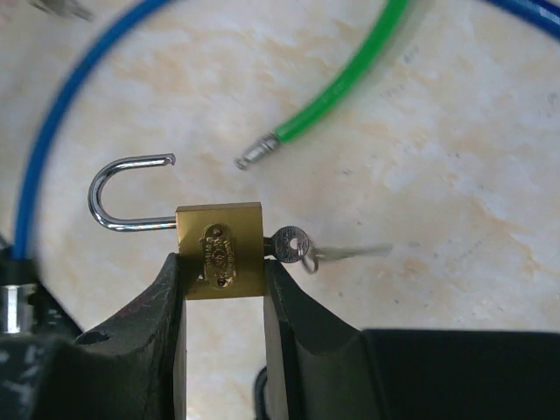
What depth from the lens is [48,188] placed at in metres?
0.31

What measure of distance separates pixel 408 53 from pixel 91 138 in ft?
0.81

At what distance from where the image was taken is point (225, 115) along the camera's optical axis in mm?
271

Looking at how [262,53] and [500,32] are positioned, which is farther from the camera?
[262,53]

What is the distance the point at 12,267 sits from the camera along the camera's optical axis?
0.973ft

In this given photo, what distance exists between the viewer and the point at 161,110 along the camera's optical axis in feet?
0.93

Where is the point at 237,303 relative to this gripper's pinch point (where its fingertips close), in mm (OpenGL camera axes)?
(-13, -44, -118)

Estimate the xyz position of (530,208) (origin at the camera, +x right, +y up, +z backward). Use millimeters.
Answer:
(139, 1, -223)

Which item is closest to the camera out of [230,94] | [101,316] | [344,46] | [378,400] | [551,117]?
[378,400]

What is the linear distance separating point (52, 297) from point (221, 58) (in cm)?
24.6

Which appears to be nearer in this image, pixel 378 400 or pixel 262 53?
pixel 378 400

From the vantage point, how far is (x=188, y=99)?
27.9 cm

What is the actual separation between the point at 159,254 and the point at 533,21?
10.88 inches

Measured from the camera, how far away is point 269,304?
108mm

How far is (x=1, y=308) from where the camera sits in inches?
12.00

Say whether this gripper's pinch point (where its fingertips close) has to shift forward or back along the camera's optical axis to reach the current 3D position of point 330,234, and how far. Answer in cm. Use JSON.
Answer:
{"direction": "forward", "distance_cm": 10.2}

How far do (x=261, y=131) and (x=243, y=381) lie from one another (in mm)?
176

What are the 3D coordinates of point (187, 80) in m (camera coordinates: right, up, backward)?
(-0.070, 0.097, -0.279)

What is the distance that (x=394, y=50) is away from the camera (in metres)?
0.24

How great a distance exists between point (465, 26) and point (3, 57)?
38.2cm

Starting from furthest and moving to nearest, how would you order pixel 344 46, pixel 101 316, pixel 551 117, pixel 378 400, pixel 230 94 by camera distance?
pixel 101 316 > pixel 230 94 > pixel 344 46 > pixel 551 117 > pixel 378 400

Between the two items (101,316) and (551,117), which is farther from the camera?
(101,316)

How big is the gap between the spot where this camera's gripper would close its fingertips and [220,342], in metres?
0.14

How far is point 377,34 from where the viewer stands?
0.23m

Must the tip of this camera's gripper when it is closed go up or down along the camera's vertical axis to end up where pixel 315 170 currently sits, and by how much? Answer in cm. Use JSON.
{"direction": "up", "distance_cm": 4.8}

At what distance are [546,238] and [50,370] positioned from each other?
0.825 feet

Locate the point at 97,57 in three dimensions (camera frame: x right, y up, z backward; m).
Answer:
(-0.150, 0.126, -0.298)
